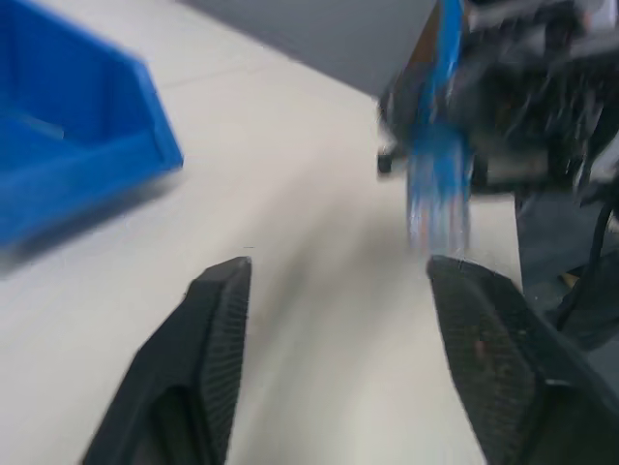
Looking through the camera, the spot at (370,254) is about twenty-eight centimetres away.
The image puts the spot at (73,130) at a depth of twenty-six centimetres.
The spot at (488,449) has a depth from the camera of seven centimetres.
From the lens, the spot at (340,330) is about twenty-two centimetres away.
In the depth comparison of the spot at (143,127) and the spot at (456,377), the closer one is the spot at (456,377).
The spot at (73,175) lies at roughly nineteen centimetres from the camera.
The Euclidean distance from the spot at (340,330) to the spot at (456,377) measures thirteen centimetres.
